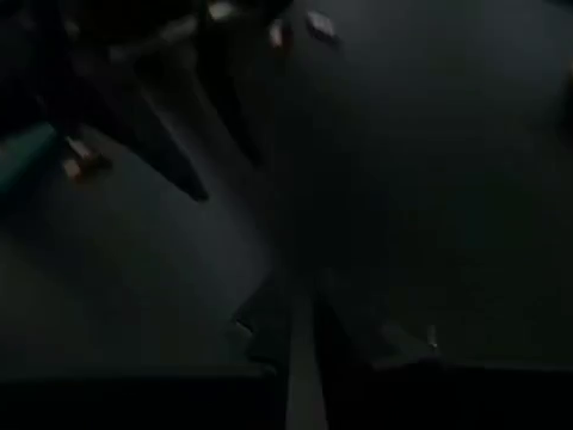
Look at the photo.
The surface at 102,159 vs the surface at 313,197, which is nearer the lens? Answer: surface at 313,197
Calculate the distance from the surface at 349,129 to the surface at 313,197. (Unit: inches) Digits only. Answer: 3.0
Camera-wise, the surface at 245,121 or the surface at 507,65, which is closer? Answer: surface at 245,121
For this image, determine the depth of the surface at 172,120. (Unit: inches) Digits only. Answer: 17.2
